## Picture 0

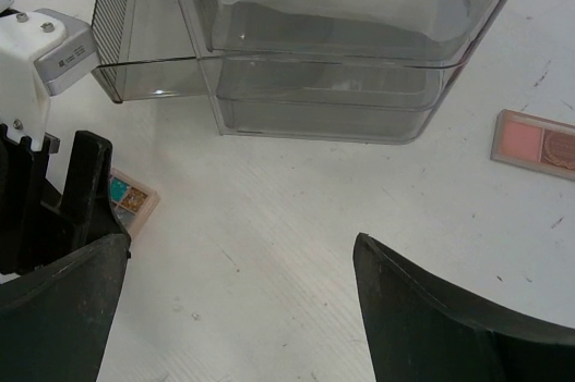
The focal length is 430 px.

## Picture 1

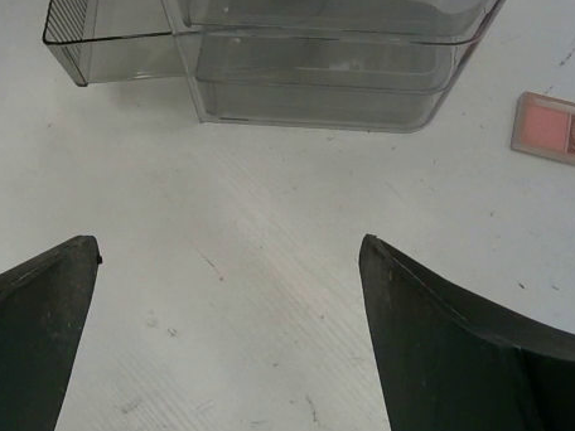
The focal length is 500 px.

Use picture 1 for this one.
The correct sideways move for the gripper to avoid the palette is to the left.
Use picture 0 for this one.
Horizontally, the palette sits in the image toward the right.
